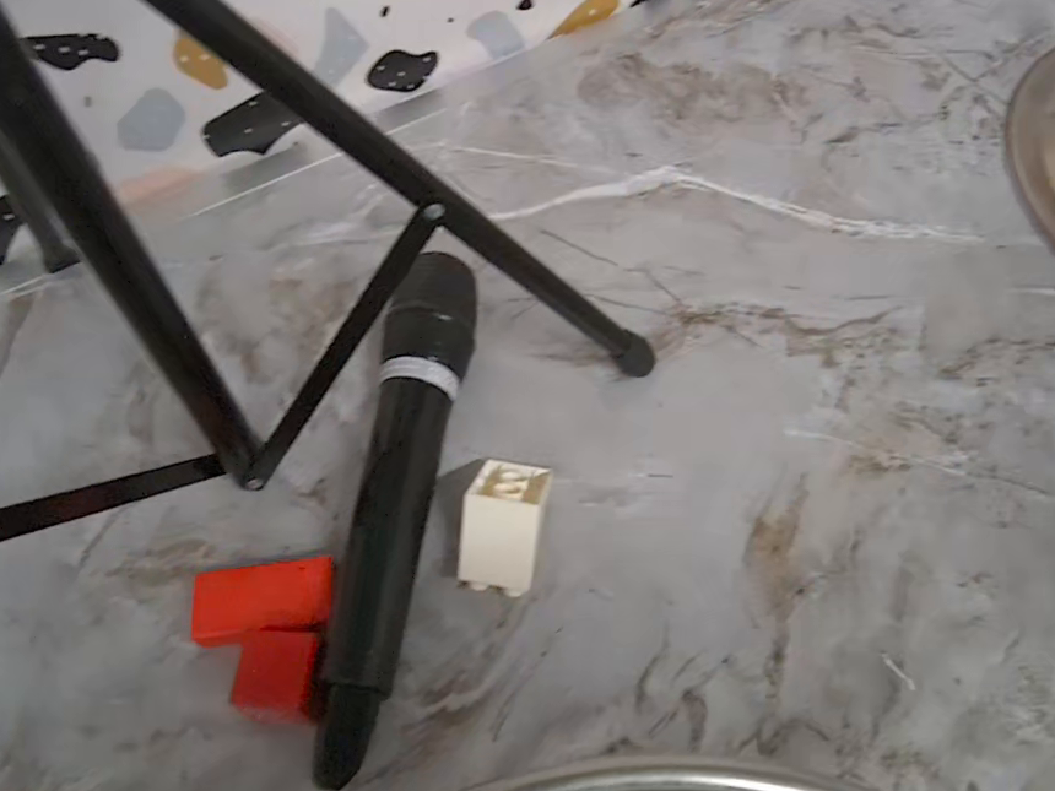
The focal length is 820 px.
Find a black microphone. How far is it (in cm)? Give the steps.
Location: (431, 315)
Edges: (346, 782), (442, 254)
Size in pixels = √((442 − 346)² + (782 − 254)²) = 537 px
True size ≈ 22.8 cm
Depth = focal length × true size ÷ size in pixels = 820 × 22.8 ÷ 537 = 34.8 cm
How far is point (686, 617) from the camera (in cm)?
36.3
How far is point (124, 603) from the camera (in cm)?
36.4
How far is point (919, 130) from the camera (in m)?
0.50
